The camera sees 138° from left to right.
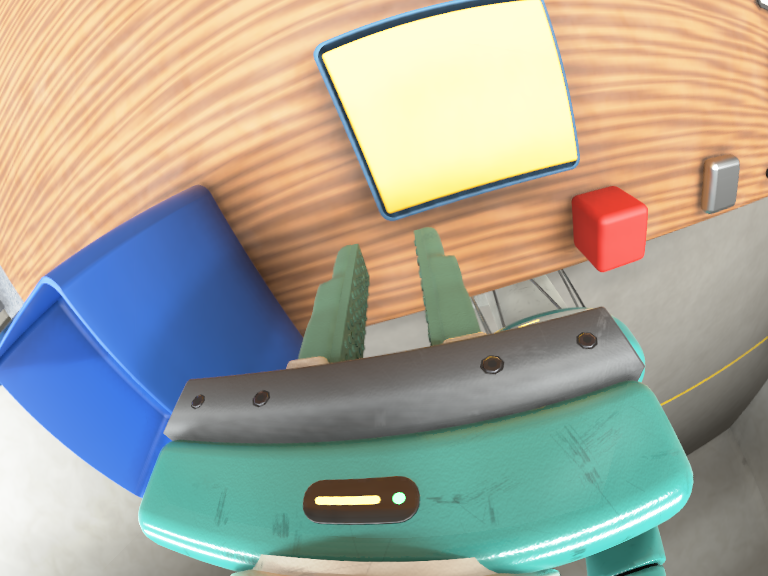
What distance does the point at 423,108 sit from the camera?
0.154 meters

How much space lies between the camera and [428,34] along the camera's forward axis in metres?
0.129

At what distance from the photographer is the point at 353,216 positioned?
0.237 meters

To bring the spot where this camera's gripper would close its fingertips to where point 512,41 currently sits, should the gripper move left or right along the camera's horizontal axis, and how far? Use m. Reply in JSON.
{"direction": "right", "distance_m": 0.067}

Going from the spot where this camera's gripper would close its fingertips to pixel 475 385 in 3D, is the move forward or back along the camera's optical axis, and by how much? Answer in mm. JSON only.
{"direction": "back", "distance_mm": 97}

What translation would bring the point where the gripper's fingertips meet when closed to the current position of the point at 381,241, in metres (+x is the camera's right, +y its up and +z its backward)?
(-0.005, 0.020, -0.098)

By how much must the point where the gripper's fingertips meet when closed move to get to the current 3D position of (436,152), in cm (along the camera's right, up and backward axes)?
(2.7, 6.1, -1.7)

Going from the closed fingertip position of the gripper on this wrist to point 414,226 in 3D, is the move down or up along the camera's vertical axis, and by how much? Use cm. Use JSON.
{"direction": "up", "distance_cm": 3.1}

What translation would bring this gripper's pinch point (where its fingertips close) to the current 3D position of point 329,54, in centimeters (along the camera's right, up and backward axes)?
(-3.2, 10.8, 1.6)

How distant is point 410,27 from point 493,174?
0.098 metres

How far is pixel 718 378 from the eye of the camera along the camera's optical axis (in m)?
1.976

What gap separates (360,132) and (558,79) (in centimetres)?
12.2

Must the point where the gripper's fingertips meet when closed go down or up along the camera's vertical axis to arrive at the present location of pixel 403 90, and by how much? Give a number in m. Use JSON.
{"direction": "up", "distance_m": 0.090}

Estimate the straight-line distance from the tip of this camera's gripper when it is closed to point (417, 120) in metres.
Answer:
0.078

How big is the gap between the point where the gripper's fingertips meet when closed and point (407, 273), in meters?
0.116

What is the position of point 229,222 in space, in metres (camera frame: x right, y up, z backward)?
(-0.128, 0.054, -0.238)

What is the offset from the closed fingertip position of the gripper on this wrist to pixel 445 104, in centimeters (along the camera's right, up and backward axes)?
(3.0, 8.4, 0.0)

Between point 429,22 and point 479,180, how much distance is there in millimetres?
97

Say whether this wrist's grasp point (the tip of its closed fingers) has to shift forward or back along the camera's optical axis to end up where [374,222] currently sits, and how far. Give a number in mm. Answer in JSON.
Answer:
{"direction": "forward", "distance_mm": 88}

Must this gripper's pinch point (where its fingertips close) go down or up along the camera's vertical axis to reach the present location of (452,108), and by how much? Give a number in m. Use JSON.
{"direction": "up", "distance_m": 0.083}
